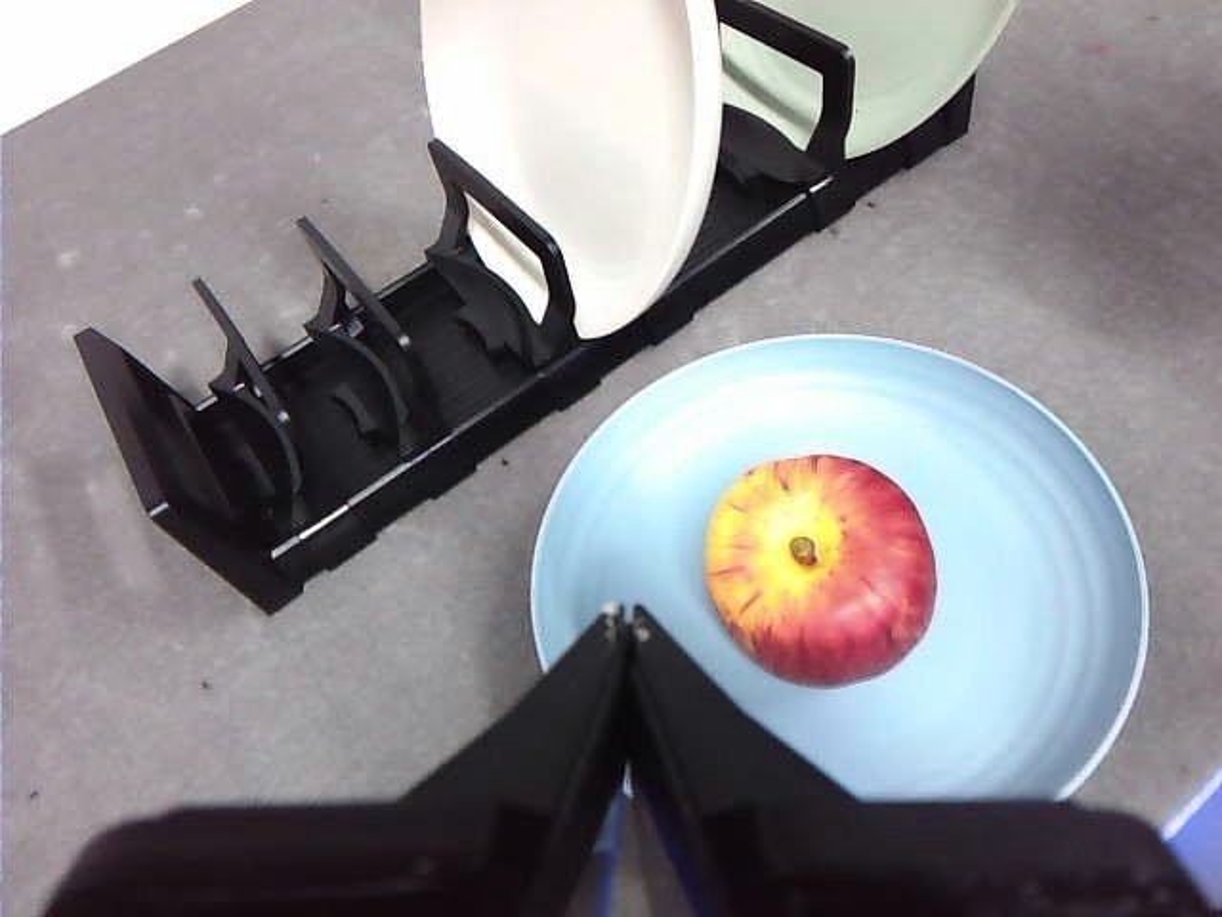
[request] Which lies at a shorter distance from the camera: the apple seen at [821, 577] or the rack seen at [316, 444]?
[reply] apple
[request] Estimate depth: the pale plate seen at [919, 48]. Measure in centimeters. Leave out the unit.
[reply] 37.6
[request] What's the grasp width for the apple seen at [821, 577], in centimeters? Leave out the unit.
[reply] 6.6
